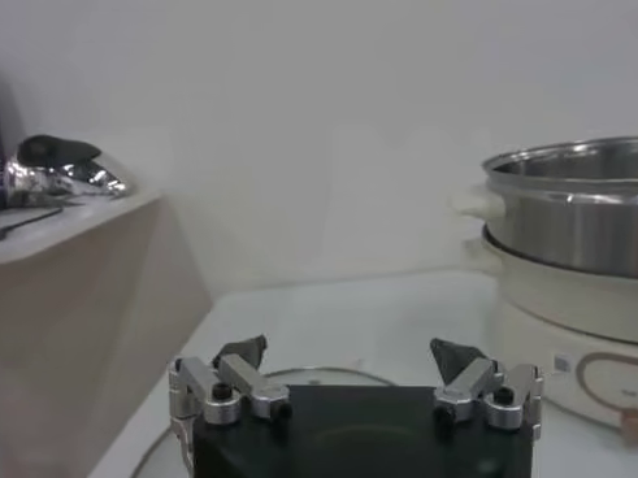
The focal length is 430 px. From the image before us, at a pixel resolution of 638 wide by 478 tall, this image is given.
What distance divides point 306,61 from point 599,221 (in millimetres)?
528

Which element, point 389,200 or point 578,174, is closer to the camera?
point 578,174

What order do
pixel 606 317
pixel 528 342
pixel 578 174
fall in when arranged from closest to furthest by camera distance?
pixel 606 317 < pixel 528 342 < pixel 578 174

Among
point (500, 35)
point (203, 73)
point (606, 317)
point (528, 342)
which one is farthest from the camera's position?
point (203, 73)

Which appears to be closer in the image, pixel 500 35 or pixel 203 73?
pixel 500 35

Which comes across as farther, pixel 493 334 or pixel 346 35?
pixel 346 35

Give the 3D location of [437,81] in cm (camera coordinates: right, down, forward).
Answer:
(19.2, -25.5, 68.4)

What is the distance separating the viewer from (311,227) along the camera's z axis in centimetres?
76.9

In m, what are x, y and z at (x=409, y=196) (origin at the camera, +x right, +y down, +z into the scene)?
(0.158, -0.073, 0.738)

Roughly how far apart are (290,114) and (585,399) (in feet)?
1.883

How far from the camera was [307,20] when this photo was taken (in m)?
0.680

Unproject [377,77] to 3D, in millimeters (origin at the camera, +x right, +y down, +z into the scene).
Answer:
(95, -263, 692)

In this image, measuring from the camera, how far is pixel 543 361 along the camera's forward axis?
384 mm

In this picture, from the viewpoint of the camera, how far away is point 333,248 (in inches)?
30.55

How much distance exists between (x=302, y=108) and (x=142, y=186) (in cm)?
32.0

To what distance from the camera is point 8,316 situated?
2.876 feet

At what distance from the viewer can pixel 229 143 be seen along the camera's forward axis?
74.3cm

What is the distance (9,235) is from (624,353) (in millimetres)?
617

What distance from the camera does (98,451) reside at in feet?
3.183

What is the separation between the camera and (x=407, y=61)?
0.681 meters

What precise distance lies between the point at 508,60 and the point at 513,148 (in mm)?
140

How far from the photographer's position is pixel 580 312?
13.41 inches

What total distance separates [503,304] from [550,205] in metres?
0.141
